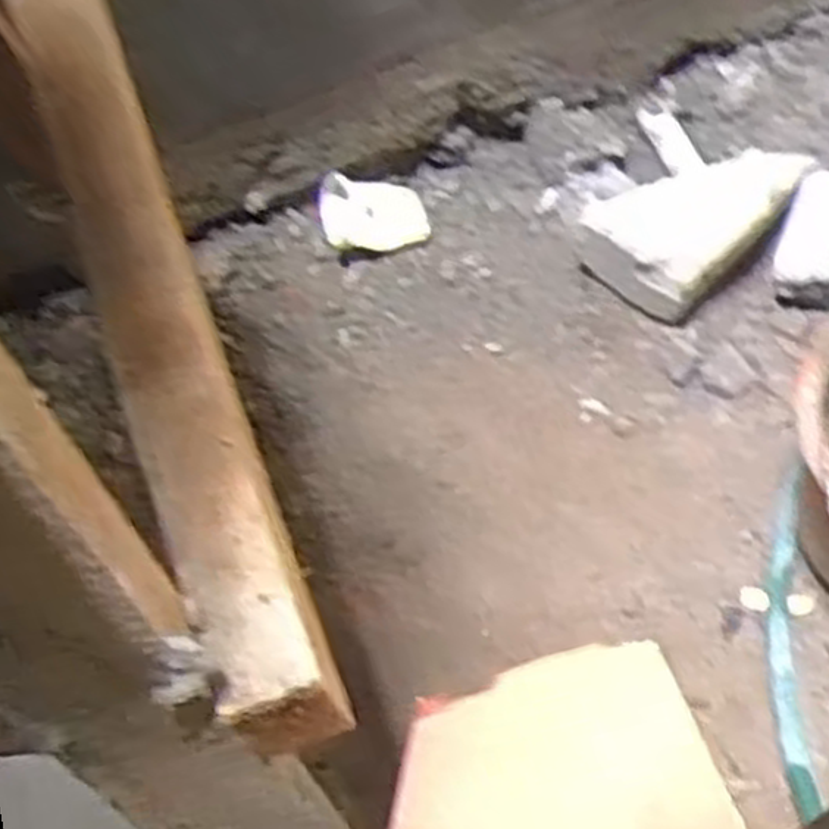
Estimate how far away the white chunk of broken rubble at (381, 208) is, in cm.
110.9
